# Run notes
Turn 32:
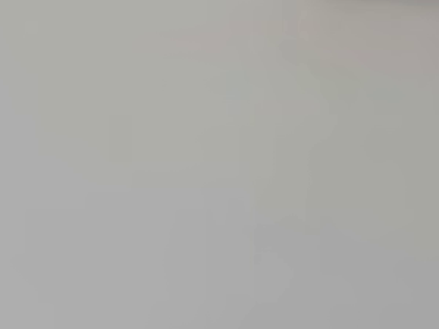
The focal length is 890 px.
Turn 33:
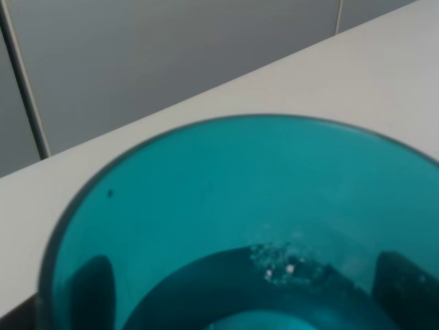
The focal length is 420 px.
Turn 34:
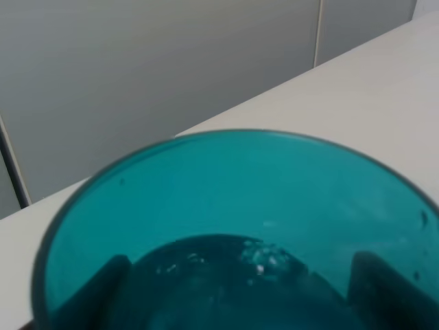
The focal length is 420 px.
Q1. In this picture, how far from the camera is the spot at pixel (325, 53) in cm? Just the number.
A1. 54.6

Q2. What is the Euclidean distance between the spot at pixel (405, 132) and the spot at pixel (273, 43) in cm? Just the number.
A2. 23.8

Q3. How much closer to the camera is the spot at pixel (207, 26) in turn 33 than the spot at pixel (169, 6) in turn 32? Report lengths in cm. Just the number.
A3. 7.5

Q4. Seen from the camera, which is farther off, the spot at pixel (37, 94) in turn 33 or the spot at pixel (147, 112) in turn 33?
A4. spot at pixel (147, 112) in turn 33

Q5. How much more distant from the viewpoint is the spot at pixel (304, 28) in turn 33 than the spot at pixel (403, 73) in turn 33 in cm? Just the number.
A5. 17.6

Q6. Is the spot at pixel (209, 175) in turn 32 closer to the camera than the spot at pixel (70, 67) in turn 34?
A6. No.

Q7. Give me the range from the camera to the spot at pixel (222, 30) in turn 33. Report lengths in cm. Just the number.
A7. 43.3

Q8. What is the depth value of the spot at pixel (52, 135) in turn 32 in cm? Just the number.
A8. 44.1

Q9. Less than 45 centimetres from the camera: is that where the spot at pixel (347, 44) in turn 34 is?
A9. No.

